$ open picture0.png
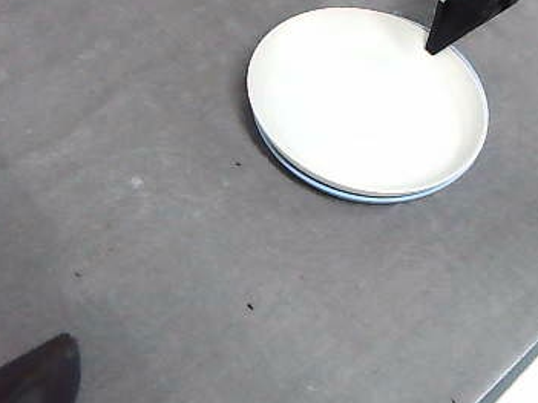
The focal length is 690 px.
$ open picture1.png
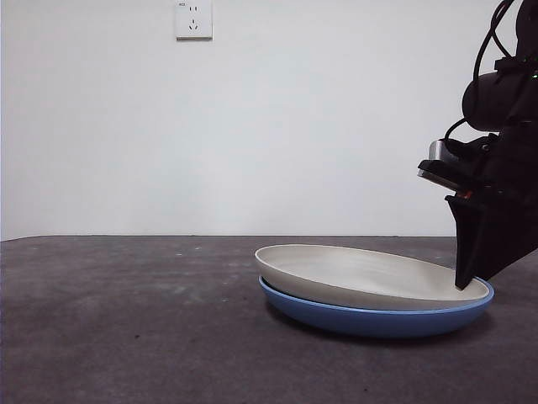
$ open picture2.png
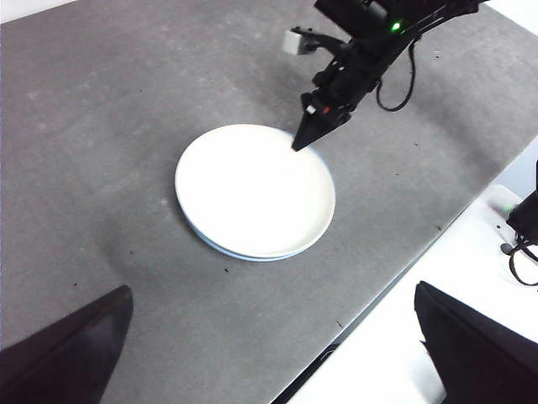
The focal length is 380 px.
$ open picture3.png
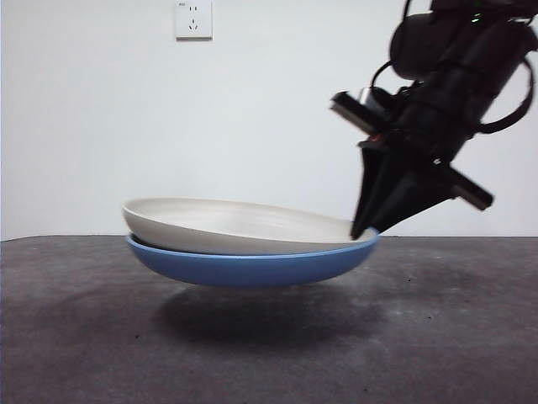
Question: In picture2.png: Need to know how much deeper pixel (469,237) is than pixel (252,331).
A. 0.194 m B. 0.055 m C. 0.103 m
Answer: C. 0.103 m

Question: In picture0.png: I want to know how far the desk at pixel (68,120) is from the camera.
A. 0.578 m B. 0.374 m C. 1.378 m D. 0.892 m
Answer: A. 0.578 m

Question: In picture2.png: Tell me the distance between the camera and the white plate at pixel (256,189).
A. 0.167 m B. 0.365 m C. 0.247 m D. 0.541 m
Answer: D. 0.541 m

